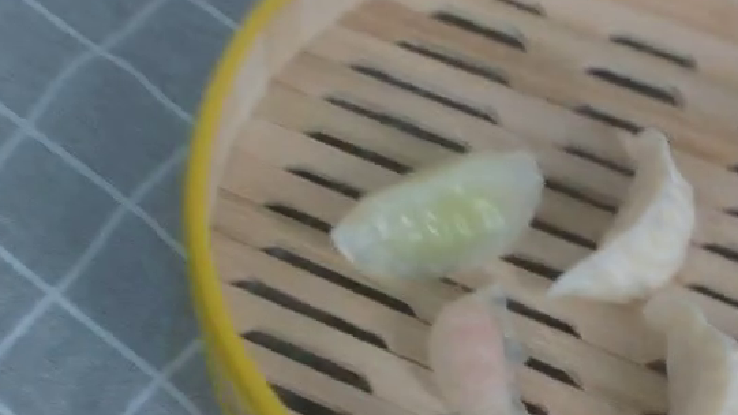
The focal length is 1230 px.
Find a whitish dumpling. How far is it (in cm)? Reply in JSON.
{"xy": [632, 266], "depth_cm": 36.1}
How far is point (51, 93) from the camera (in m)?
0.433
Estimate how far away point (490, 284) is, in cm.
36.6
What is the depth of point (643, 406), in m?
0.348
